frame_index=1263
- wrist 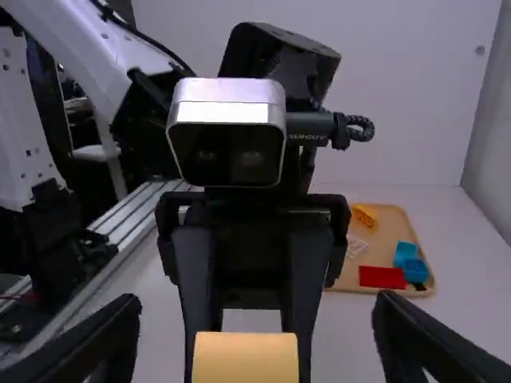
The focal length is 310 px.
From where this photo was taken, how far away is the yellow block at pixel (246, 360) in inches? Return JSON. {"result_in": 3.6}
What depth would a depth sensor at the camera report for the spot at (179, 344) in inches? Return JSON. {"result_in": 16.2}
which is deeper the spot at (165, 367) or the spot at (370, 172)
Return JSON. {"result": "spot at (370, 172)"}
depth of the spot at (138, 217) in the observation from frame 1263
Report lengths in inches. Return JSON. {"result_in": 25.4}
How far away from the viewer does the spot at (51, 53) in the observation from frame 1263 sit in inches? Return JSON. {"result_in": 9.8}
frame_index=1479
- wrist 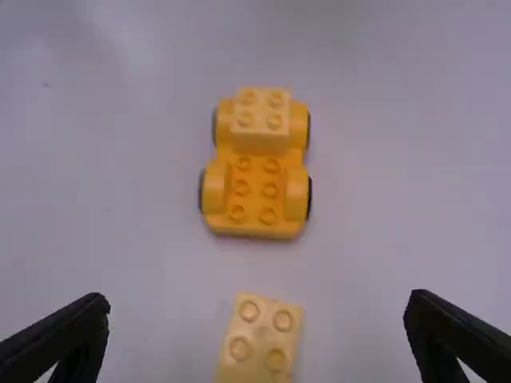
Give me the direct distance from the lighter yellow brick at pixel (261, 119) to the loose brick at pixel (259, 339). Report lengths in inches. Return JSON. {"result_in": 4.5}
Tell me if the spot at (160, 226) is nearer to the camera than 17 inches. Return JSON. {"result": true}
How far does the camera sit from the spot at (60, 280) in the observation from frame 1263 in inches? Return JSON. {"result_in": 16.8}
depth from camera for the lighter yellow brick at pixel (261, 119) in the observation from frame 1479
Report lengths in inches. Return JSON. {"result_in": 7.0}
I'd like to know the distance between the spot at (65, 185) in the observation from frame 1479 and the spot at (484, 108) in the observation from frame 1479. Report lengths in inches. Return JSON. {"result_in": 11.9}
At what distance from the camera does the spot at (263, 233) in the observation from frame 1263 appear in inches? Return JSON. {"result_in": 5.9}
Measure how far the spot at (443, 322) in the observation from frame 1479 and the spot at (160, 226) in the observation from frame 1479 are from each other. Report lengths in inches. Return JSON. {"result_in": 6.0}
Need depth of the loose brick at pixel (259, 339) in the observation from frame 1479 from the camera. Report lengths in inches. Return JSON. {"result_in": 5.5}
